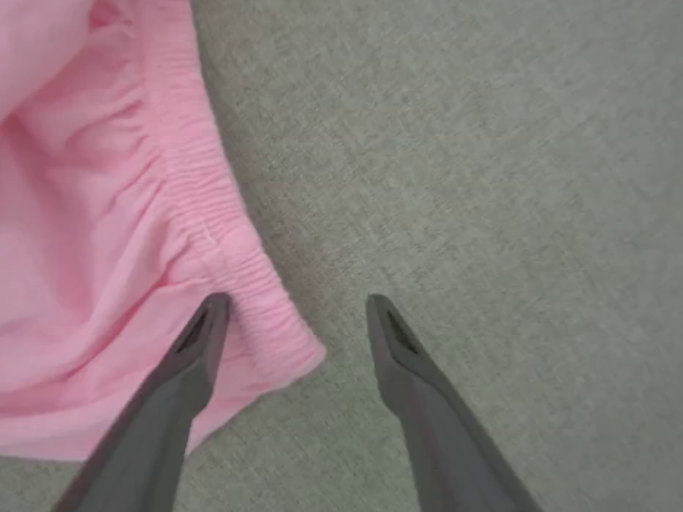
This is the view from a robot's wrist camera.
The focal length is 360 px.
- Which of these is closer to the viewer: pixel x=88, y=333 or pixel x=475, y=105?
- pixel x=88, y=333
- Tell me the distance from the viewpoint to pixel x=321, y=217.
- 0.122 metres
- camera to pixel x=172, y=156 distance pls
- 0.098 metres
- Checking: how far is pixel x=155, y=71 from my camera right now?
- 0.100 metres
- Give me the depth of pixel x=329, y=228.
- 0.123 metres
